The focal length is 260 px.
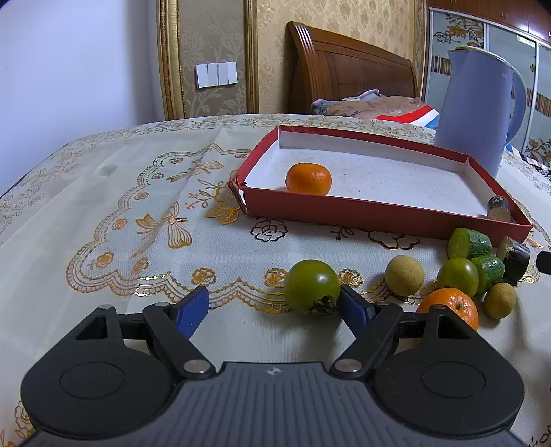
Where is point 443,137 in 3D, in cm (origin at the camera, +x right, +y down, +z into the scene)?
(31.6, -17.1, 38.1)

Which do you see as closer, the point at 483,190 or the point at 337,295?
the point at 337,295

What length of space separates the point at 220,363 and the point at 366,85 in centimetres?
172.8

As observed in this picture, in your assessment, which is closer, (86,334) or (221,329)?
(86,334)

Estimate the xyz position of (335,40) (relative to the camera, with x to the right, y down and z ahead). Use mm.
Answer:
(342, -1042, 1110)

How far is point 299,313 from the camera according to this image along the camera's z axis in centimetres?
15.5

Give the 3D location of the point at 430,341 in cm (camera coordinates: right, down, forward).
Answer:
(5.1, 3.6, 6.6)

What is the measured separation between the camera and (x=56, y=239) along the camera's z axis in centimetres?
20.5

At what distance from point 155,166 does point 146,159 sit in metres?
0.044

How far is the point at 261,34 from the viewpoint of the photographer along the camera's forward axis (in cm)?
88.2

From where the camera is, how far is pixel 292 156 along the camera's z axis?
1.139ft

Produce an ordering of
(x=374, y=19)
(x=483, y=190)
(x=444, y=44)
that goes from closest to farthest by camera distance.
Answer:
1. (x=483, y=190)
2. (x=374, y=19)
3. (x=444, y=44)

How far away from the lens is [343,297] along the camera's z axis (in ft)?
0.416

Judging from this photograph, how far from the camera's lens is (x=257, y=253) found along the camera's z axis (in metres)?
0.199

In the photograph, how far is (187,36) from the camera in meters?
0.659

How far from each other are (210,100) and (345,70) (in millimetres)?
841

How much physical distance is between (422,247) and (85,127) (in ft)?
3.092

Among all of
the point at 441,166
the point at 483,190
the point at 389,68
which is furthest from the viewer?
the point at 389,68

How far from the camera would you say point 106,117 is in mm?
680

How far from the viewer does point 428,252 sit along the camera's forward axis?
19.6cm

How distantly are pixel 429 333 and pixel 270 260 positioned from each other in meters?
0.135

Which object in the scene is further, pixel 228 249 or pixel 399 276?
pixel 228 249

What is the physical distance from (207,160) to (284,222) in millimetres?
165
